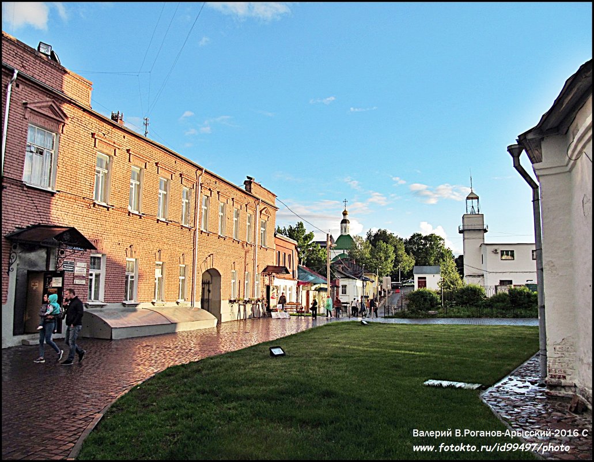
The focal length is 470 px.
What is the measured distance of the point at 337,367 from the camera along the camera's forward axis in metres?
10.0

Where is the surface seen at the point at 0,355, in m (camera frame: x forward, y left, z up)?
(5.25, 3.33, -1.39)

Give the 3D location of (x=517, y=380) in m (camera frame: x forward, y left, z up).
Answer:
(9.04, -4.27, -2.90)

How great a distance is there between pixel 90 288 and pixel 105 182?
4204 millimetres

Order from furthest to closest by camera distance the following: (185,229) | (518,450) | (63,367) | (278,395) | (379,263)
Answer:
(379,263), (185,229), (63,367), (278,395), (518,450)

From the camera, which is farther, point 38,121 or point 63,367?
point 38,121

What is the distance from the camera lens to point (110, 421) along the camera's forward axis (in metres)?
6.31

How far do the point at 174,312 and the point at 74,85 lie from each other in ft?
33.0

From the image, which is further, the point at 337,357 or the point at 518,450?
the point at 337,357

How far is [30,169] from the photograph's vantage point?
14688 mm

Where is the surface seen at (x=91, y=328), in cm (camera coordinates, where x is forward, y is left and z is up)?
(1622, 712, -338)

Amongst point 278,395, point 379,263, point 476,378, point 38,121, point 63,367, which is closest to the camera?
point 278,395

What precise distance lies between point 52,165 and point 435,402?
14.2m

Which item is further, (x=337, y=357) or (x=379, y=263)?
(x=379, y=263)

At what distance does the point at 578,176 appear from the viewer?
7.37m

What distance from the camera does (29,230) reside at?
45.6 ft

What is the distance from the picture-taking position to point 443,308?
112 ft

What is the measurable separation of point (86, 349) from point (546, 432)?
39.2 feet

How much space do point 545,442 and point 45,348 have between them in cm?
1288

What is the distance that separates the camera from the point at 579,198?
7301 mm

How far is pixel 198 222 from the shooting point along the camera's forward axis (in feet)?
82.1

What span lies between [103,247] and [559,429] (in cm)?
1605

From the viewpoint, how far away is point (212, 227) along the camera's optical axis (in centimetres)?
2675
